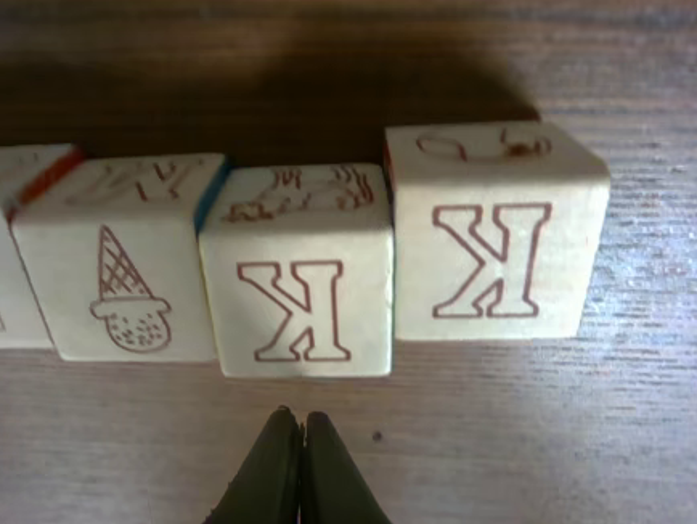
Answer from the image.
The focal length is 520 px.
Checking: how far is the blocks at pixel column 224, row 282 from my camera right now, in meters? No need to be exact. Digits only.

0.08

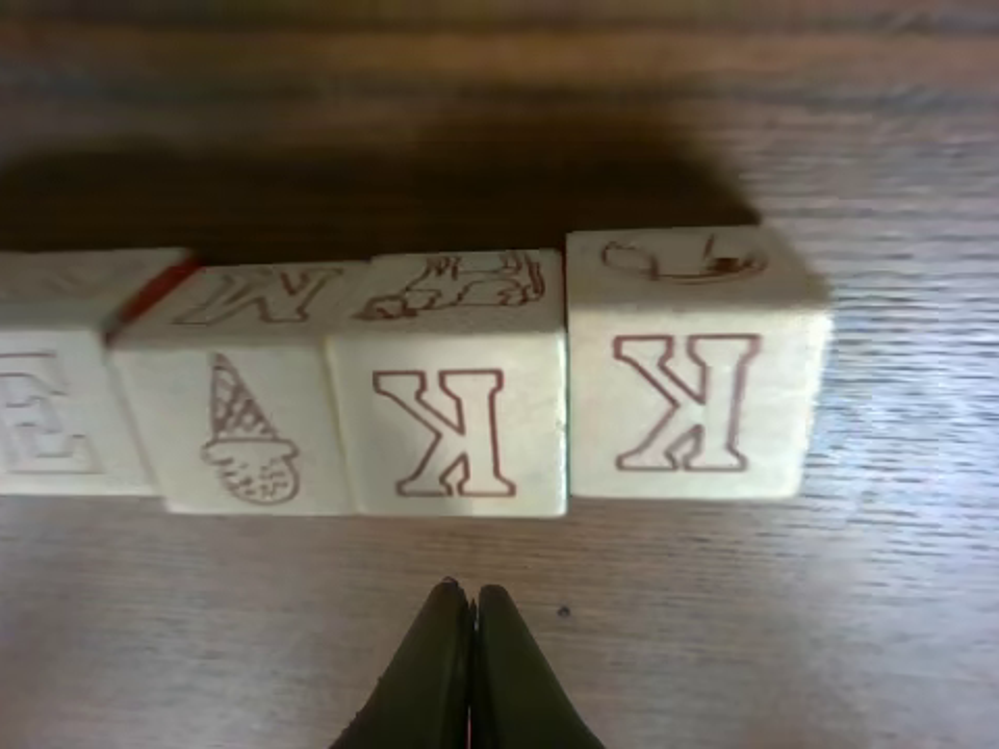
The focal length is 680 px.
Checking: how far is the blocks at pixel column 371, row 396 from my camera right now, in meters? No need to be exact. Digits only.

0.09

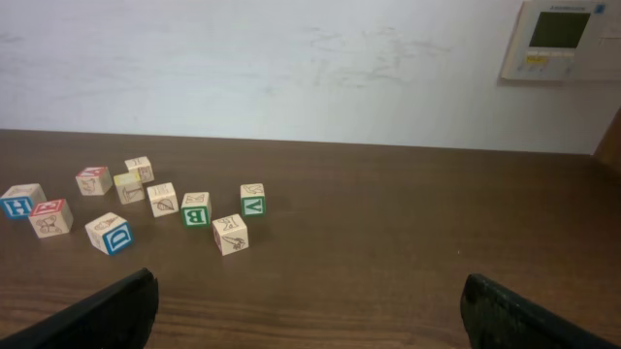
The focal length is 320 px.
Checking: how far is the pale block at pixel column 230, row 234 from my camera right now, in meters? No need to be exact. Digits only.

0.34

